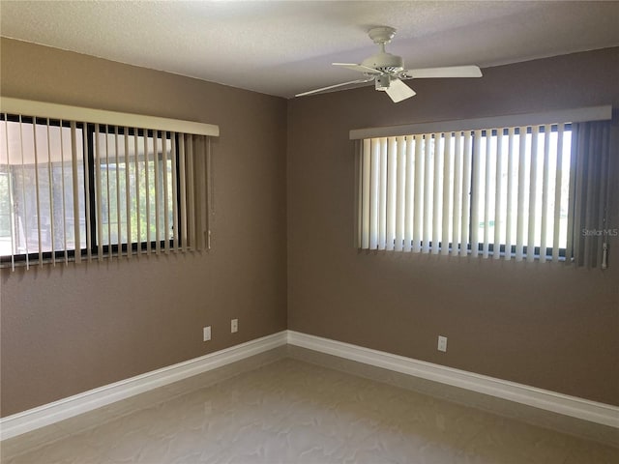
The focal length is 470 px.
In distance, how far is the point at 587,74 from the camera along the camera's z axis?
286 centimetres

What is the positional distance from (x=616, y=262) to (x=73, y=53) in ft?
11.7

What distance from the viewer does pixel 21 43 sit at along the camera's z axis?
2680mm

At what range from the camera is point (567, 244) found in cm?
295

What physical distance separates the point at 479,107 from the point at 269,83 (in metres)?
1.61

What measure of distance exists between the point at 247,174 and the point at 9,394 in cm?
229

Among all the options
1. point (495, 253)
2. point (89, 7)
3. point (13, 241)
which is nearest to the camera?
point (89, 7)

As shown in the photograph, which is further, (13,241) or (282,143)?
(282,143)

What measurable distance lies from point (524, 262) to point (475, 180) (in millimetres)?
645

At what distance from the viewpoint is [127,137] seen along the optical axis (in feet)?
10.3

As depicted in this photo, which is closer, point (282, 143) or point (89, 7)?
point (89, 7)

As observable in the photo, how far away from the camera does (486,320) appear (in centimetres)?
332

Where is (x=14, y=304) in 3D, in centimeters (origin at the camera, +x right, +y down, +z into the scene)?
(-172, 43, 274)

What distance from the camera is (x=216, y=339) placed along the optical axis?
12.7 ft

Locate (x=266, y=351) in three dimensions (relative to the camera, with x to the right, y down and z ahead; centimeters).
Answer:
(-39, 108, 424)

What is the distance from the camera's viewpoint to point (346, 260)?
4047mm

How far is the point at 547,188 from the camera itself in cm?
300

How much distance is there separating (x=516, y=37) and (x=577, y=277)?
4.98 feet

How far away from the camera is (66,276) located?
2949 millimetres

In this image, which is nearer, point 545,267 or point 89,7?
point 89,7

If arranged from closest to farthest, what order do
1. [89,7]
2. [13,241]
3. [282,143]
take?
[89,7] → [13,241] → [282,143]

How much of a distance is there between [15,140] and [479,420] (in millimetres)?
3337

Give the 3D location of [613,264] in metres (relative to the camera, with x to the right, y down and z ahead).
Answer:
(1.84, 0.20, 2.83)
